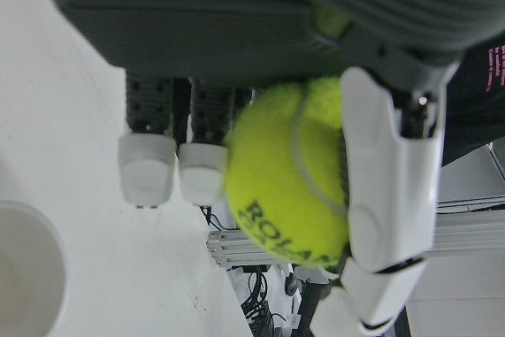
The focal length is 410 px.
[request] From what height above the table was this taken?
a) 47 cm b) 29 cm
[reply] b
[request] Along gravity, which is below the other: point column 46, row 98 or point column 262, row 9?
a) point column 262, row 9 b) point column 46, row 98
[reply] b
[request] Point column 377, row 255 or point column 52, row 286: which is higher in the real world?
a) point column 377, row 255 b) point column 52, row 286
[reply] a
